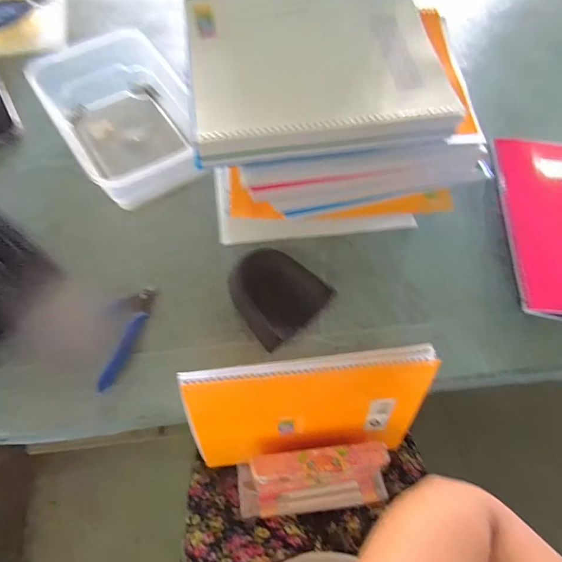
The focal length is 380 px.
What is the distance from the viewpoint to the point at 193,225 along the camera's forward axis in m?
0.469

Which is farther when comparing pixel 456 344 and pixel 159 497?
pixel 159 497

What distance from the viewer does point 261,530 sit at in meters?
0.461

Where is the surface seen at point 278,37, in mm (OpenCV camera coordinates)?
(-2, -251, 406)

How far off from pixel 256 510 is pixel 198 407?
15.0cm

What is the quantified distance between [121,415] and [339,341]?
243 mm

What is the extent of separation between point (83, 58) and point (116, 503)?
1.220 m

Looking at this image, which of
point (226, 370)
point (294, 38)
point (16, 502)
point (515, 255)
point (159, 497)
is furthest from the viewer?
point (159, 497)

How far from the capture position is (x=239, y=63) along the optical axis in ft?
1.272

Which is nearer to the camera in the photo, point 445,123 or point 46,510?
point 445,123

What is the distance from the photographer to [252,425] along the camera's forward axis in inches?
18.81

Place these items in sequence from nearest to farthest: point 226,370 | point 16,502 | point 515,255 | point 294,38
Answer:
point 226,370
point 294,38
point 515,255
point 16,502

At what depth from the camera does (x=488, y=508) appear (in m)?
0.244

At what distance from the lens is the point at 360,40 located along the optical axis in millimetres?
408

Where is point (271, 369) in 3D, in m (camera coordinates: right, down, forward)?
(-0.009, 0.085, 0.358)

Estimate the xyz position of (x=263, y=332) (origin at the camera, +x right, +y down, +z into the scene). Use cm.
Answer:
(-1.8, 5.6, 39.9)

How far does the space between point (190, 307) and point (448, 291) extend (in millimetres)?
297

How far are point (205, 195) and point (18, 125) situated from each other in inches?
11.27

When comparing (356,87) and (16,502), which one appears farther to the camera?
(16,502)

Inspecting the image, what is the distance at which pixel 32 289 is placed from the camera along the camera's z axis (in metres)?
0.418

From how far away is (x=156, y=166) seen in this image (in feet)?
1.525

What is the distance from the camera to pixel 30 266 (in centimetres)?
43.0

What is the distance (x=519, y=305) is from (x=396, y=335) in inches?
5.67
